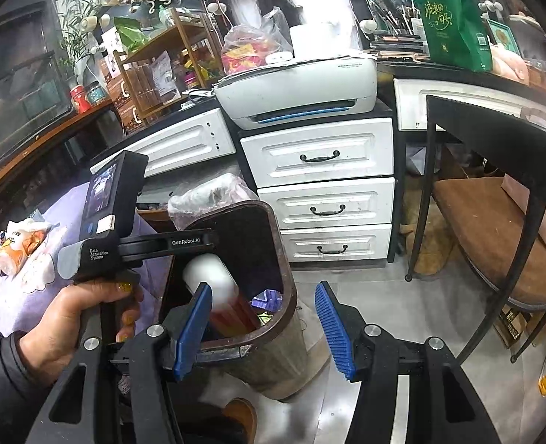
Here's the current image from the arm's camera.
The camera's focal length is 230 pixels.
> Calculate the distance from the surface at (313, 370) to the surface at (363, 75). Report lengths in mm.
The distance from the surface at (313, 370) to the surface at (363, 75) is 762 mm.
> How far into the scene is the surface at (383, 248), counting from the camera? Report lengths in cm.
The surface at (383, 248) is at a depth of 76.9 cm.
